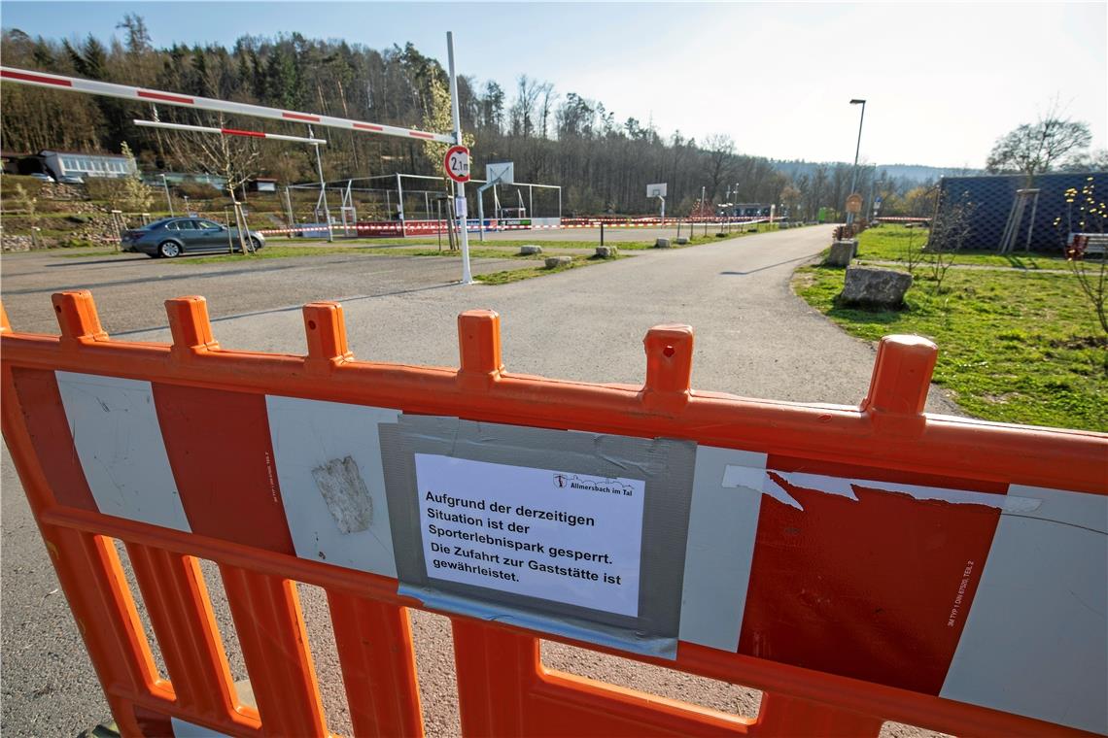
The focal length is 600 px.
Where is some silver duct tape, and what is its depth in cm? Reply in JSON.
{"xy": [568, 461], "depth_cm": 72.5}
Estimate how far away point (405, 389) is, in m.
0.745
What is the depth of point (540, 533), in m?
0.758
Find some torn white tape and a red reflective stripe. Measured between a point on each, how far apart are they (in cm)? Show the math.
Torn white tape: pixel (872, 485), depth ≈ 66.8 cm
Red reflective stripe: pixel (865, 578), depth ≈ 68.9 cm
Offset across the image ≈ 11.1 cm
Depth offset = 68.9 - 66.8 = 2.1 cm
Straight-line distance = √(offset across the image² + depth offset²) = √(11.1² + 2.1²) = 11.3 cm
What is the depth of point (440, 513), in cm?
78.1
